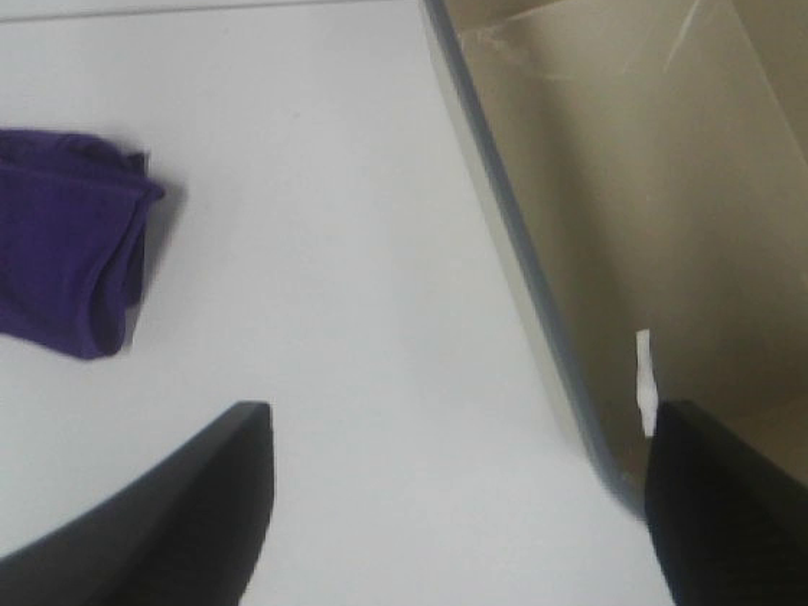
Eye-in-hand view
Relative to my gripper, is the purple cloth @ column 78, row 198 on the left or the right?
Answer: left
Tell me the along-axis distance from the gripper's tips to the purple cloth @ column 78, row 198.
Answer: about 33.7 centimeters
